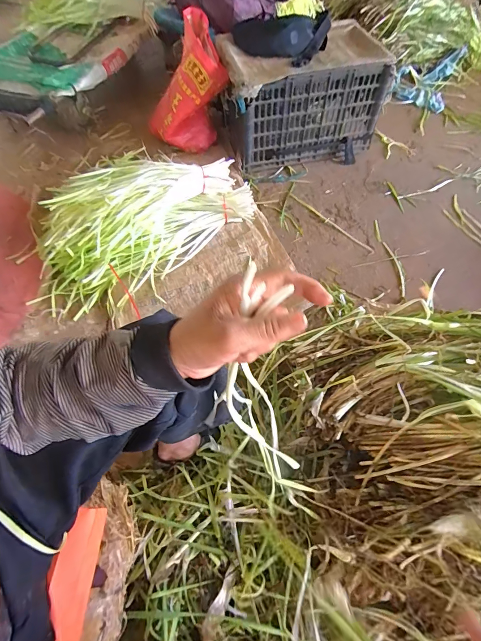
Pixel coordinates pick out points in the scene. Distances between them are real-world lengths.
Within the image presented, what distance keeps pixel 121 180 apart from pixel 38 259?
347mm

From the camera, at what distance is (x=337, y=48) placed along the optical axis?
1165 mm

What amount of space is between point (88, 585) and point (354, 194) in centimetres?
125.4

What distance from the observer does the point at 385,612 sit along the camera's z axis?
0.535m

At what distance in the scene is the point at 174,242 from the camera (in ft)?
3.394

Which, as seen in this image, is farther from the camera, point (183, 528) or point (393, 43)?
point (393, 43)

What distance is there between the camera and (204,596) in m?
0.573

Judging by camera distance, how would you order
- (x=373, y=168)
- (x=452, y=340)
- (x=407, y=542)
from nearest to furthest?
1. (x=407, y=542)
2. (x=452, y=340)
3. (x=373, y=168)

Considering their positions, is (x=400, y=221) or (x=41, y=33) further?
(x=41, y=33)

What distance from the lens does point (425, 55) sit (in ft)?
5.087

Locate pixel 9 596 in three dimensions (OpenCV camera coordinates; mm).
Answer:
(-248, 296, 360)

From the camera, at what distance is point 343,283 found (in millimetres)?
981

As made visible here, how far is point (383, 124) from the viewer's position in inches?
54.29

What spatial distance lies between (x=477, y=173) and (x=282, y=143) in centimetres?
73.2

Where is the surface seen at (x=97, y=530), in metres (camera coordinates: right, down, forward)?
(-0.216, 0.318, 0.508)

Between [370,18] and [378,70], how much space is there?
2.272ft

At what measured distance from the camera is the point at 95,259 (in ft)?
3.183

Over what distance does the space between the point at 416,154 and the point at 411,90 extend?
0.448m

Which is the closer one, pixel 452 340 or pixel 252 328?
pixel 252 328

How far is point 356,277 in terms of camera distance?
99.4cm

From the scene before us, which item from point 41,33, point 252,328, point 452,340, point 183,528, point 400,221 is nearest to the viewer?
point 252,328

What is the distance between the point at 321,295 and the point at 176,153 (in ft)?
4.017

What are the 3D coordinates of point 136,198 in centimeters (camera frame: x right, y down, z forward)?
(-29.8, -35.2, 96.4)
